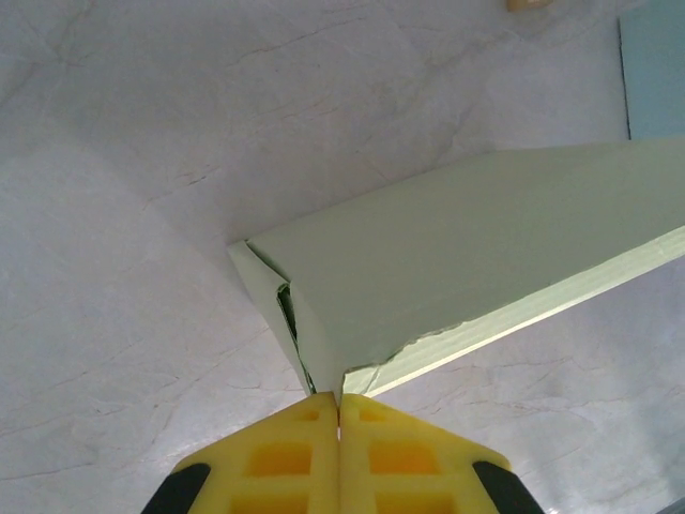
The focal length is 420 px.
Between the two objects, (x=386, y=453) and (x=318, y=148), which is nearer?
(x=386, y=453)

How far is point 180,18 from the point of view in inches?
7.27

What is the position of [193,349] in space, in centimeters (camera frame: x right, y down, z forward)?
(-7.0, 4.5, 20.5)

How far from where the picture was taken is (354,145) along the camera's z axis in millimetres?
216

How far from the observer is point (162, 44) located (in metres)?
0.18

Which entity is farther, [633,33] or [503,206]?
[633,33]

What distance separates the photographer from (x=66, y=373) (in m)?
0.19

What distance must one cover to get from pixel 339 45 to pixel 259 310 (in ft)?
0.45

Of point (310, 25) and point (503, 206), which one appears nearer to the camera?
point (503, 206)

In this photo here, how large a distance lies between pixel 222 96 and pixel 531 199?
0.14 meters

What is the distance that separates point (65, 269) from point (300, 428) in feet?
0.53

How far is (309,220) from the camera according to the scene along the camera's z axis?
199 mm

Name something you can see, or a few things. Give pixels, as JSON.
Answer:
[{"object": "pale green box", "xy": [471, 246]}]

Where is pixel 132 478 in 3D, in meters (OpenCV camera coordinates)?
(-0.100, 0.108, 0.204)

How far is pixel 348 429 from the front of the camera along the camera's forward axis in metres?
0.07

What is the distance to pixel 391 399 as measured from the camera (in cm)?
24.3

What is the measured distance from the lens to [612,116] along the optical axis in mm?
264

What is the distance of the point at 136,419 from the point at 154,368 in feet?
0.09
